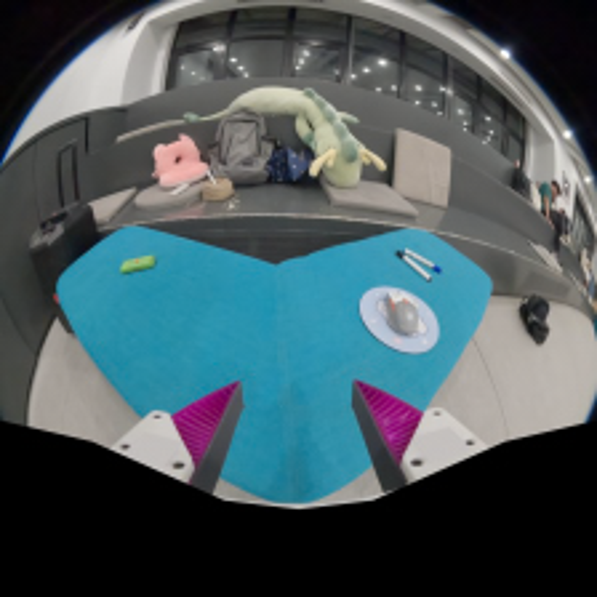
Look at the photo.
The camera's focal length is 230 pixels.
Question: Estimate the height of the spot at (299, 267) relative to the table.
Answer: Its height is 0.0 cm.

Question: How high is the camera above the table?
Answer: It's 34.7 cm up.

